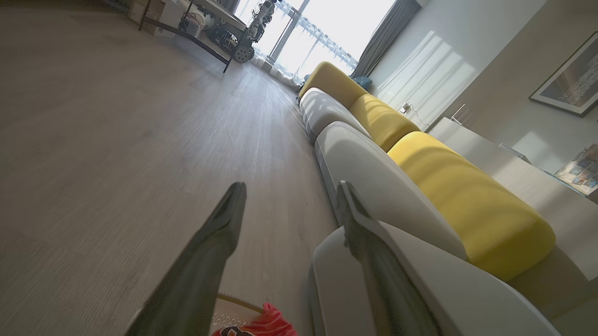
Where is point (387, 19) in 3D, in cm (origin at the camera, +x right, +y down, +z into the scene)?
(143.3, -224.4, 356.8)

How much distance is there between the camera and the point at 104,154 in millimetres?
689

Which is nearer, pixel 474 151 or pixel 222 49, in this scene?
pixel 474 151

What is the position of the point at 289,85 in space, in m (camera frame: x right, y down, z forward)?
(-0.128, -1.206, 3.646)

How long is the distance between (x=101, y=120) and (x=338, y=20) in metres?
3.67

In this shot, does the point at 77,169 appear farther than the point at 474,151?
No

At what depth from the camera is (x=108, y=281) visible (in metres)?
0.46

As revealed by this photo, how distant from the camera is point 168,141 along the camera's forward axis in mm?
922

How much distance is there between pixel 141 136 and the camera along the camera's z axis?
33.43 inches

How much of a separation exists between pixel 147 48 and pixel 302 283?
1739 millimetres

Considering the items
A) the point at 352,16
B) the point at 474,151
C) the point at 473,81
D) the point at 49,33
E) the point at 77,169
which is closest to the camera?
the point at 77,169

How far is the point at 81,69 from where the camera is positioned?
3.059 feet

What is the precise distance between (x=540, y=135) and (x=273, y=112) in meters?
2.09

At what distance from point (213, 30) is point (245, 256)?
9.921 feet

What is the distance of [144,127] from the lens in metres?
0.90

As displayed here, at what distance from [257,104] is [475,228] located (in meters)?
1.71

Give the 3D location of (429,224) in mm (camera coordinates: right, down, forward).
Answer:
(553, 270, 953)

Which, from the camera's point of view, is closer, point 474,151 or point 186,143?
point 186,143

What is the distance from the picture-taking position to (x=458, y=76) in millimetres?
2200

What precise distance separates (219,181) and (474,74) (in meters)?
2.42

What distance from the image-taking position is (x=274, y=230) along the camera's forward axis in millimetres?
879

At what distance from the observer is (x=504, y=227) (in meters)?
1.02

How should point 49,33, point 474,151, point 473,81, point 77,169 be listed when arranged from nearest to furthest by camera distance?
1. point 77,169
2. point 49,33
3. point 474,151
4. point 473,81
